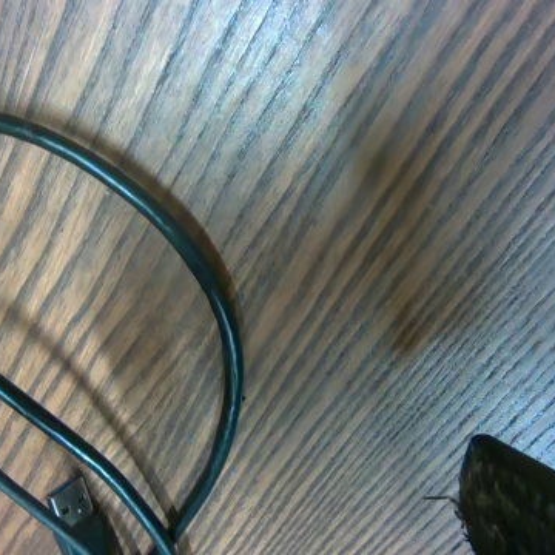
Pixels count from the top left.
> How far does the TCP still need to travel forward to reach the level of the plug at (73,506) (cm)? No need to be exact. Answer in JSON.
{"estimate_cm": 5}
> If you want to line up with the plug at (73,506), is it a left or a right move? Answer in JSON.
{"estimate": "left"}
